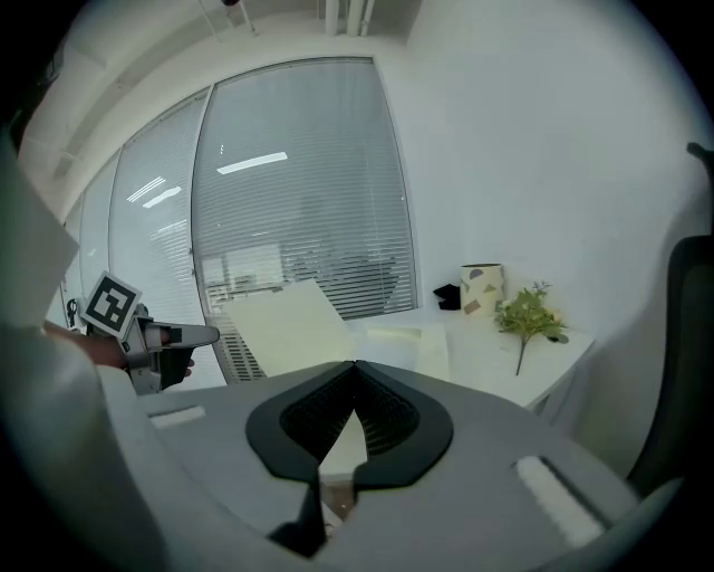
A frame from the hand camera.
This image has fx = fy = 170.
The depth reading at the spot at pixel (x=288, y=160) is 65.7 centimetres.
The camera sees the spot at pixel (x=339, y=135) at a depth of 66.3 centimetres.
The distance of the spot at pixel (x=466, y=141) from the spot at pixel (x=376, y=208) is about 52.8 centimetres.
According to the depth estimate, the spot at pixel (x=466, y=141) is 53.9 centimetres from the camera.
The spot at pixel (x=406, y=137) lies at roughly 65.4 centimetres from the camera.
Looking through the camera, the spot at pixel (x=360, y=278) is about 75.9 centimetres away.
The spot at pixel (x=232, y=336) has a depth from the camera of 71.3 centimetres.
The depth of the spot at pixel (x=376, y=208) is 72.6 centimetres.
